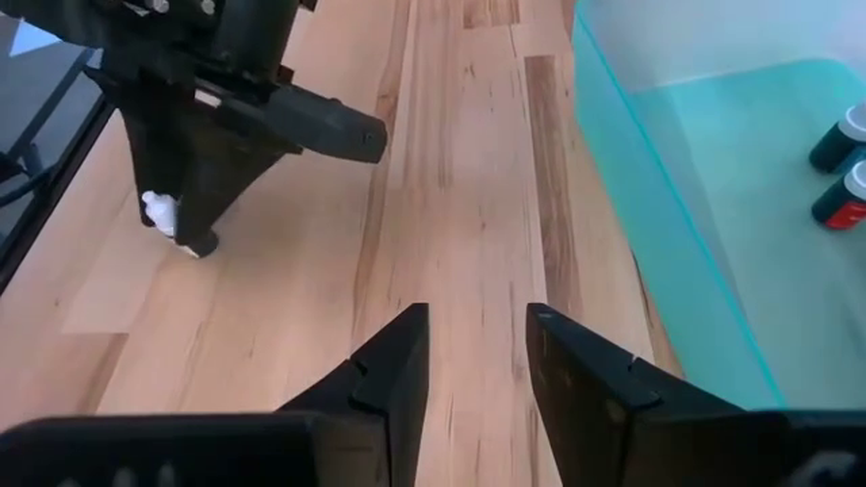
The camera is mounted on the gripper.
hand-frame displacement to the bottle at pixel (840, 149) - right by 189 mm, up by 24 mm, forward by 125 mm
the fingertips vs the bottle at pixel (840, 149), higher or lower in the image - lower
